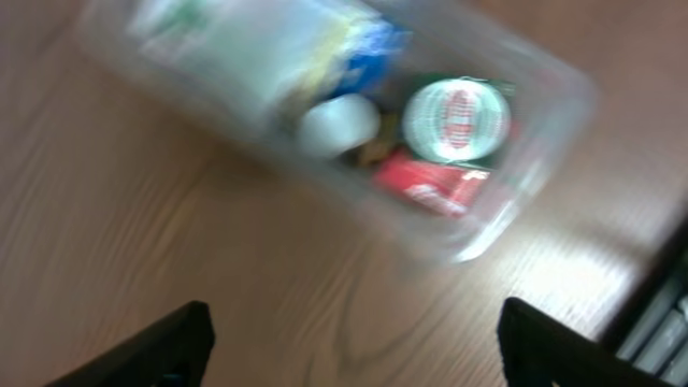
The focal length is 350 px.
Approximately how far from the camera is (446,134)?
9.41 inches

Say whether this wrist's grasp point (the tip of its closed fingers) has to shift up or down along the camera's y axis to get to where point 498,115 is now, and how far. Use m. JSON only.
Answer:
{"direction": "up", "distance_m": 0.086}

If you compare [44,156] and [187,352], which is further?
[44,156]

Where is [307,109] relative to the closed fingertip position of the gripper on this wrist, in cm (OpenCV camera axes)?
(-3.1, -10.5, 20.1)

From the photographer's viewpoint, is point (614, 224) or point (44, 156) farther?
point (44, 156)

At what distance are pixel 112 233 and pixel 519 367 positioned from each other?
1.416ft

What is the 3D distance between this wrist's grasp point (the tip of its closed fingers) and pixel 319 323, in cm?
26.4

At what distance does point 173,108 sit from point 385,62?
0.739 feet

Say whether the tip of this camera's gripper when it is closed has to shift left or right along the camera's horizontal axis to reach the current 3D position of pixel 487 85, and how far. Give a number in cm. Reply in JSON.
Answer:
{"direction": "right", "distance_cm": 9.6}

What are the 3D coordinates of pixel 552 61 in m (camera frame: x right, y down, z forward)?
(0.166, -0.106, 0.279)

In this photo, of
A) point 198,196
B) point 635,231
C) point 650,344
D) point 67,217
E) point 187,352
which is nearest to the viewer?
point 187,352

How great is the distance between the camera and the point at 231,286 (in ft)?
1.181

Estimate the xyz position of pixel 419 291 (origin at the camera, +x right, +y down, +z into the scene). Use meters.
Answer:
(0.067, 0.089, 0.317)

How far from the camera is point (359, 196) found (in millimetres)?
323

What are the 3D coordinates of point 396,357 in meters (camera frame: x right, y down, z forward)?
(0.047, 0.153, 0.326)

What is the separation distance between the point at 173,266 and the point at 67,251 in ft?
0.480

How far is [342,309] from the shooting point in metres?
0.335

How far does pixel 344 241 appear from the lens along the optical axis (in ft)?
1.080

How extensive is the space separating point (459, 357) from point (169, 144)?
35.4 cm

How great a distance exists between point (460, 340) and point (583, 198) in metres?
0.159

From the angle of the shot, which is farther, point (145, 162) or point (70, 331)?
point (70, 331)

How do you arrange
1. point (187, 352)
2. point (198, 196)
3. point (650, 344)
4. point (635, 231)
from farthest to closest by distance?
point (198, 196), point (635, 231), point (650, 344), point (187, 352)

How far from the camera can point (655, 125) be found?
0.874ft

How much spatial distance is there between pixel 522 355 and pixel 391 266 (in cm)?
23.9

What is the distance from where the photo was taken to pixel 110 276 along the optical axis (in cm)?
39.5

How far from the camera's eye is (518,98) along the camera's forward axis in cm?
28.6

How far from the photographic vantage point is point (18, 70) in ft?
1.321
